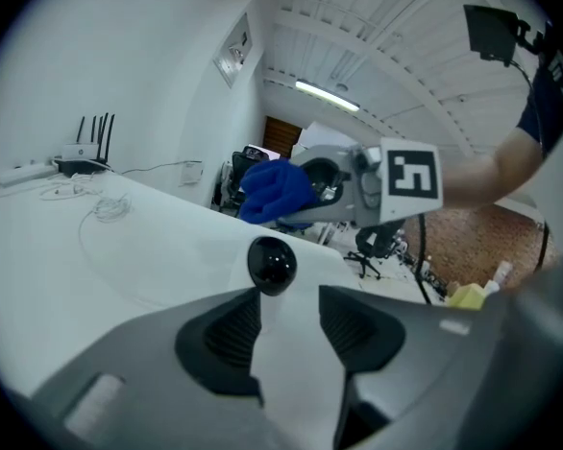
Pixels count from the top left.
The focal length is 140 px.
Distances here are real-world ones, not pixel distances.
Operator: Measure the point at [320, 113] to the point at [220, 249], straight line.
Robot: 12.4 ft
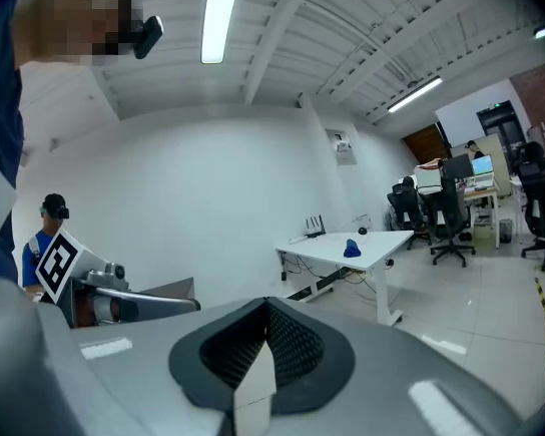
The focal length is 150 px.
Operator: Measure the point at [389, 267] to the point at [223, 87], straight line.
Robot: 10.7 ft
